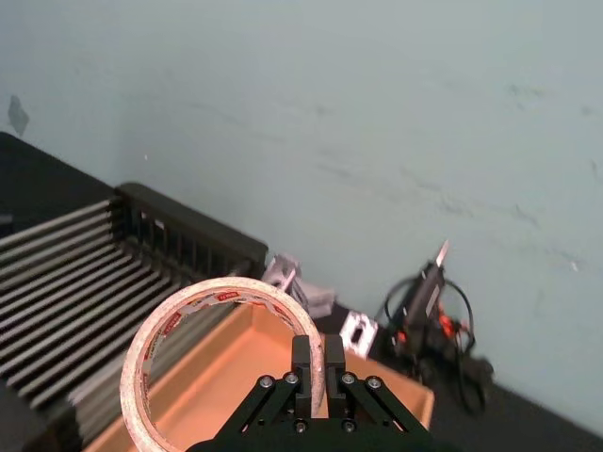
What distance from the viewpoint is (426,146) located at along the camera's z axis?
368 mm

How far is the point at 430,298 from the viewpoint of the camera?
380mm

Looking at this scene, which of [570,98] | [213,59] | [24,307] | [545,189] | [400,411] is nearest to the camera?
[400,411]

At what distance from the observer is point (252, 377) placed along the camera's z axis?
0.362m

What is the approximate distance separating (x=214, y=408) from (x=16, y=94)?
703 mm

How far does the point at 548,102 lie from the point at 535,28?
59 mm

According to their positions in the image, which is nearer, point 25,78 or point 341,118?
point 341,118

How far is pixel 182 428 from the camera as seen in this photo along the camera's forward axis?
0.306 meters

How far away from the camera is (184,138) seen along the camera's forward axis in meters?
0.514

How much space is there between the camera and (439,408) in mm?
372

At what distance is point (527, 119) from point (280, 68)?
0.251 metres

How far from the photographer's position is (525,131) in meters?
0.325

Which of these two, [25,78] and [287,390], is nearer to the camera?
[287,390]

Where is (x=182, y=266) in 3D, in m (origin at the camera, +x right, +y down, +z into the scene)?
(-0.149, 0.043, 0.456)

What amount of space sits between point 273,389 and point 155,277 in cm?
34.3

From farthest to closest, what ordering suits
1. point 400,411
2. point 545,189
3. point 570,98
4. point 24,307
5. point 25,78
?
point 25,78 > point 24,307 > point 545,189 > point 570,98 > point 400,411

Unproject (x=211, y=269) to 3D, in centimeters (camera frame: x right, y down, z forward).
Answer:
(-10.6, 4.4, 42.8)

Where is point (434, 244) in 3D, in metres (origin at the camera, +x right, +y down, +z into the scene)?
(0.141, 0.014, 0.400)

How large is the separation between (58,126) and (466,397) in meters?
0.752

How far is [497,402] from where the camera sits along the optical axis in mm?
392

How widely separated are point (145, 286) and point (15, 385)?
0.151 meters

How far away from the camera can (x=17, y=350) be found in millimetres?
336

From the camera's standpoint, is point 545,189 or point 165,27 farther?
point 165,27
